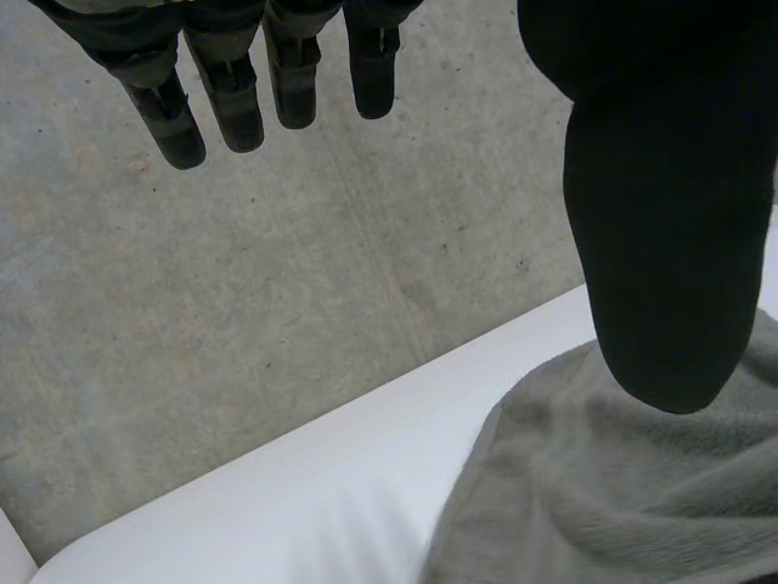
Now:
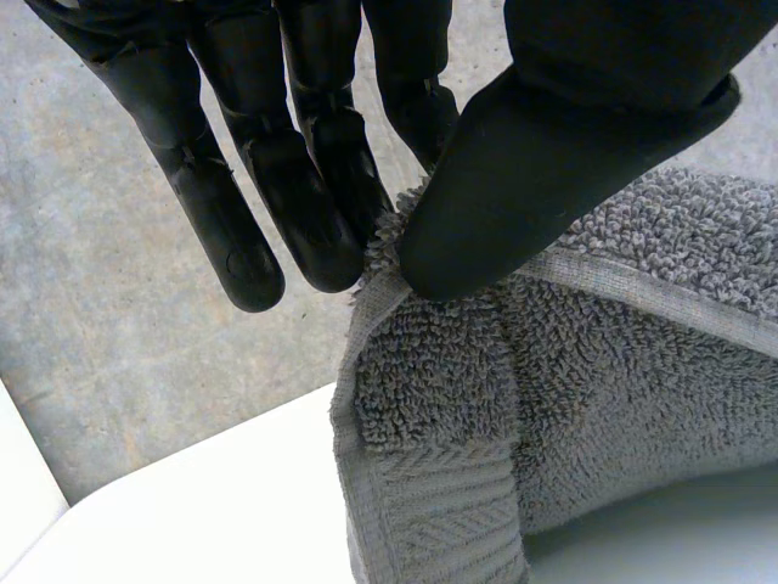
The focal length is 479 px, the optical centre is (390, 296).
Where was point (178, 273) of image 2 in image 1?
[143, 331]
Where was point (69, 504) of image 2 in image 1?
[38, 564]
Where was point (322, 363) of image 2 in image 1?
[288, 409]
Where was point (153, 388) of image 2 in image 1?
[121, 443]
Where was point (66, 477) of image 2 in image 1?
[33, 536]
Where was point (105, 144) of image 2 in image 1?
[66, 207]
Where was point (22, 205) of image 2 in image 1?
out of view
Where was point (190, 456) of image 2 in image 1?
[160, 509]
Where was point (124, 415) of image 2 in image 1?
[92, 471]
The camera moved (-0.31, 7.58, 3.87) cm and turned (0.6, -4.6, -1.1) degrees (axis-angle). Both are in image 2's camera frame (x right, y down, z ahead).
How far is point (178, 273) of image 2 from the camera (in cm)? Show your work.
Same point in image 1: (143, 331)
Lens distortion: small
Corrected for the turn = (143, 331) rotated by (-0.6, 4.6, 1.1) degrees = (189, 330)
Shift in y = 330 - 273 = 57 px
Pixels from centre = 330 - 296 = 34 px
Depth = (focal length * move down - pixels from centre * move ahead) / shift = (479 * 7.58 - 34 * 3.87) / 57 = (3630.82 - 131.58) / 57 = 3499.24 / 57 = 61.4 cm
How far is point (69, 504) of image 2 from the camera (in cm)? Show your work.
Same point in image 1: (38, 564)
Lens distortion: small
Corrected for the turn = (38, 564) rotated by (-0.6, 4.6, 1.1) degrees = (88, 550)
Shift in y = 550 - 504 = 46 px
Pixels from centre = 550 - 296 = 254 px
Depth = (focal length * move down - pixels from centre * move ahead) / shift = (479 * 7.58 - 254 * 3.87) / 46 = (3630.82 - 982.98) / 46 = 2647.84 / 46 = 57.6 cm
